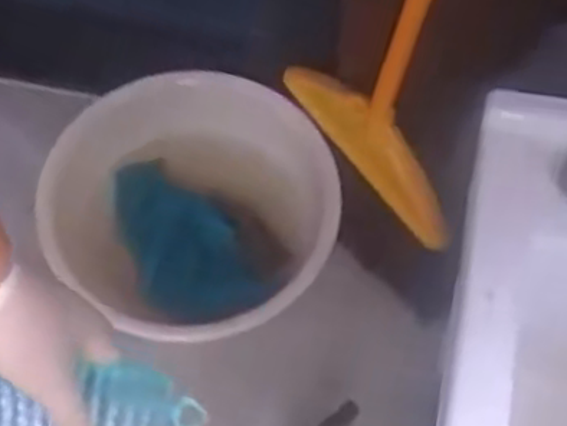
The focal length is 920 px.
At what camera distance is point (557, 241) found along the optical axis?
0.601 metres

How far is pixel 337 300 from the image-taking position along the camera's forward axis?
1.001 meters

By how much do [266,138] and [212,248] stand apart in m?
0.132

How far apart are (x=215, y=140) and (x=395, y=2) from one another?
0.782 ft

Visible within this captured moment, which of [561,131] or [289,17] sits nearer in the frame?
[561,131]

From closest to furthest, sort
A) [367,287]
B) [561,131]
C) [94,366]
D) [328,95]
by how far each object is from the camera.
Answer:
[94,366], [561,131], [328,95], [367,287]

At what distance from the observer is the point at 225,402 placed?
3.037 feet

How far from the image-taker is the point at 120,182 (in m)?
0.981

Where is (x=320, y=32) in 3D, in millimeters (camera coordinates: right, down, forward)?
(41, -203, 1035)

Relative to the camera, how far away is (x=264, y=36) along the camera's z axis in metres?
1.061

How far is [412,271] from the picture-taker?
996 mm

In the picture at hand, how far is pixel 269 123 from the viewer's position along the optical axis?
0.959m

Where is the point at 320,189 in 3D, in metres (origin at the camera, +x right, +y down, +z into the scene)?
(0.039, -0.025, 0.972)

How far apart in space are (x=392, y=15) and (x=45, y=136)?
1.337 ft

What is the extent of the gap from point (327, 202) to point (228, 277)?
0.134 meters

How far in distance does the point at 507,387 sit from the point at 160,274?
0.496 m

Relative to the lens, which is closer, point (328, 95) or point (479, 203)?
point (479, 203)

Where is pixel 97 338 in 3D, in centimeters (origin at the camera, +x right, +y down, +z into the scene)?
(-11.3, 7.6, 54.9)

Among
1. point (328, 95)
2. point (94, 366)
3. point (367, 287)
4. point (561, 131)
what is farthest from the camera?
point (367, 287)

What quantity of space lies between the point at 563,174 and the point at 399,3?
0.409 m

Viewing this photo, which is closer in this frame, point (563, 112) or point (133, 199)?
point (563, 112)

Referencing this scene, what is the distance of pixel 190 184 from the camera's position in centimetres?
101.8

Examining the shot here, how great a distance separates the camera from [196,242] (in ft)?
3.228
